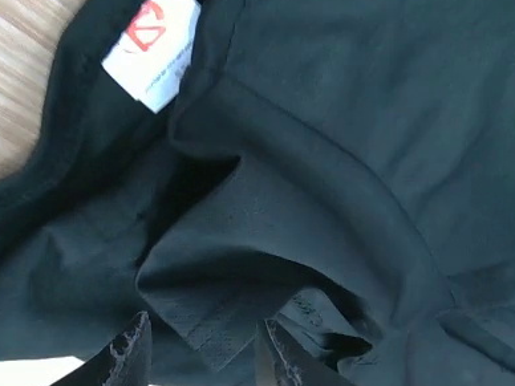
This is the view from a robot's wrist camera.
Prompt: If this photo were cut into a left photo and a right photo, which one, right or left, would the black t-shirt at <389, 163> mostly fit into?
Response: right

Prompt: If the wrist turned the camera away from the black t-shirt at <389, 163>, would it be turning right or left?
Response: left

